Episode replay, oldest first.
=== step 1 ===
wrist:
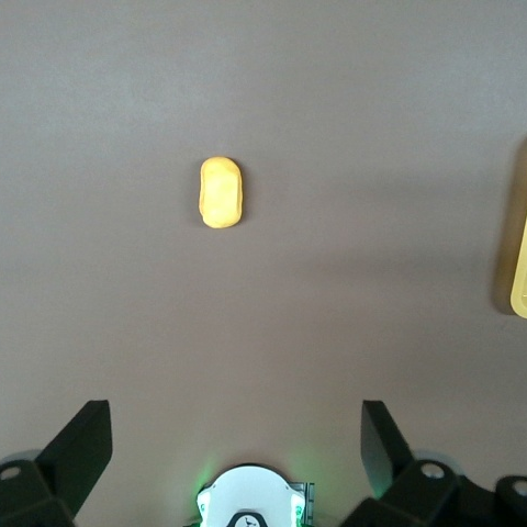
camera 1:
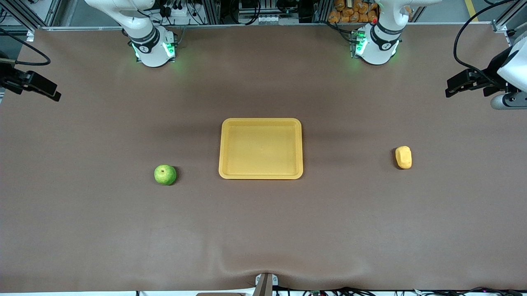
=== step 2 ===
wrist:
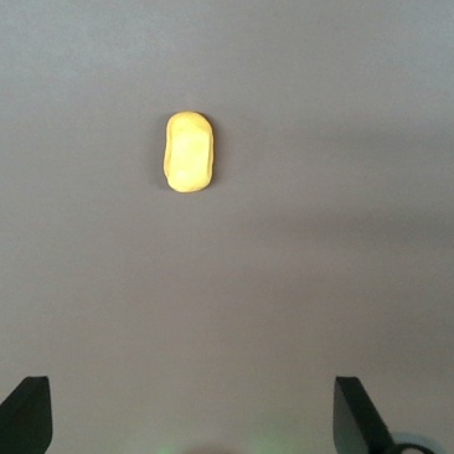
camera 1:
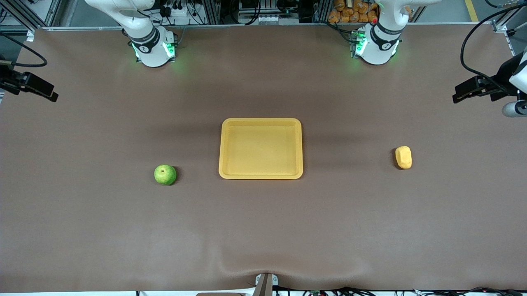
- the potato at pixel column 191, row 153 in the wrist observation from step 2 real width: 5.7 cm
